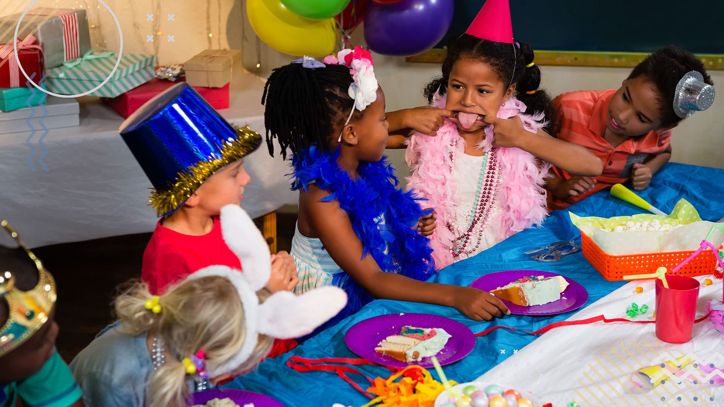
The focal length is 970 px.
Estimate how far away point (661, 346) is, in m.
1.935
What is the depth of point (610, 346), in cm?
194.9
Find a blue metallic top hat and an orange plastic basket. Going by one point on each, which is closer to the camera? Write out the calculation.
Blue metallic top hat: pixel (181, 144), depth ~ 192.7 cm
Orange plastic basket: pixel (644, 262), depth ~ 226.5 cm
Compare the depths: 192.7 < 226.5
Closer: blue metallic top hat
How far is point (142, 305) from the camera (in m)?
1.674
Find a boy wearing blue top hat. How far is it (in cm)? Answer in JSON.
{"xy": [192, 185], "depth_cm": 195.2}
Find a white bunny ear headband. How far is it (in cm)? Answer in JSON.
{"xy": [255, 279], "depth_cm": 164.9}
